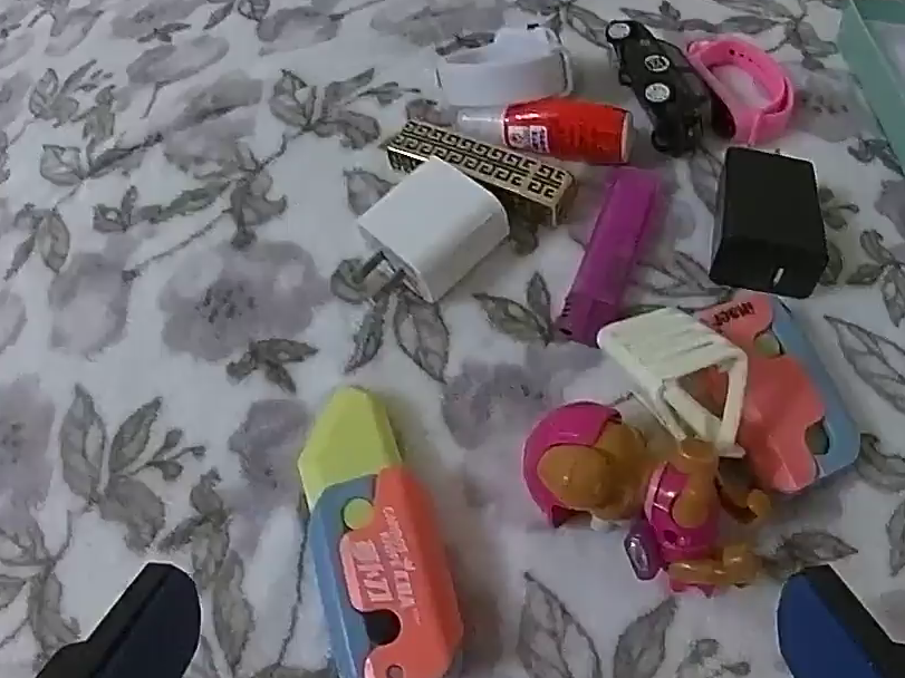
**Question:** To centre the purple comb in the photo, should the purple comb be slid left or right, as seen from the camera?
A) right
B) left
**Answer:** B

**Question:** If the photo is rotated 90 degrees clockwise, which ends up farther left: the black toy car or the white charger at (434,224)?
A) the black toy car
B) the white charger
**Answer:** B

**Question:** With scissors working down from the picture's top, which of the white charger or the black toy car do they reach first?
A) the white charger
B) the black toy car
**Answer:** B

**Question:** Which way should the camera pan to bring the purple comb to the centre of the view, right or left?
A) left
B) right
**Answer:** B

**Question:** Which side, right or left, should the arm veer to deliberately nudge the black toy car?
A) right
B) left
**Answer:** A

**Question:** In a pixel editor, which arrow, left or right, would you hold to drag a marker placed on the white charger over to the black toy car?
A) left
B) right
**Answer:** B

